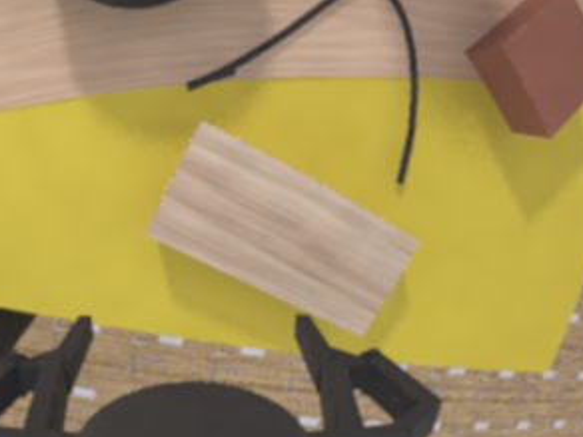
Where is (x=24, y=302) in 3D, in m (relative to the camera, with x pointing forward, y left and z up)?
(0.229, 0.152, -0.047)

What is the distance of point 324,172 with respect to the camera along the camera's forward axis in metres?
0.246

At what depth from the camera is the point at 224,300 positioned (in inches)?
9.92

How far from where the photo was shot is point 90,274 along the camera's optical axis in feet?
0.766

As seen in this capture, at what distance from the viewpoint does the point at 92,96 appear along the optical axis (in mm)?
213

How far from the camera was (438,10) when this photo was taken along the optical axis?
0.776ft

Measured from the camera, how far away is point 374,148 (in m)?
0.248

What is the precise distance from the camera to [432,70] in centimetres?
24.3

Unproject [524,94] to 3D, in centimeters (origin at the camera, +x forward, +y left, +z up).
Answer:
(22.2, -12.6, 6.6)

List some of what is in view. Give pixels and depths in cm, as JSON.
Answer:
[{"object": "block", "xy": [280, 230], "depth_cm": 21.6}]

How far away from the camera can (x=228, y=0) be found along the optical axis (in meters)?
0.215
